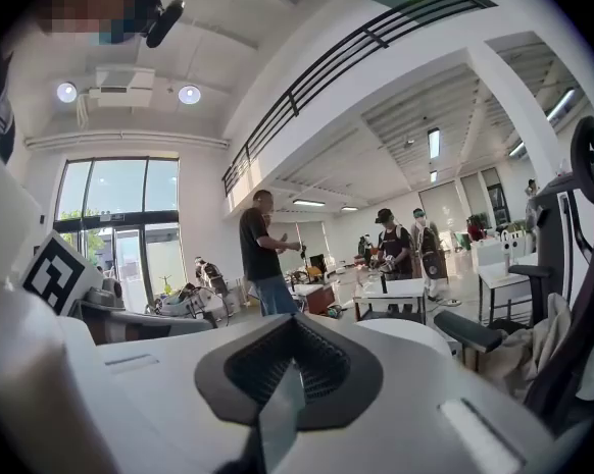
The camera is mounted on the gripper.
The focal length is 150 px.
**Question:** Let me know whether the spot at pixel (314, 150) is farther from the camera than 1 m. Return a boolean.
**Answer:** true

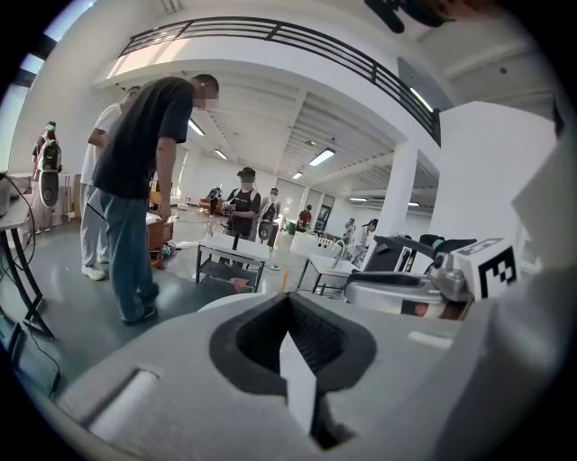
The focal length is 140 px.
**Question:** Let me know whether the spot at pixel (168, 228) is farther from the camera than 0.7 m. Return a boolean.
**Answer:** true

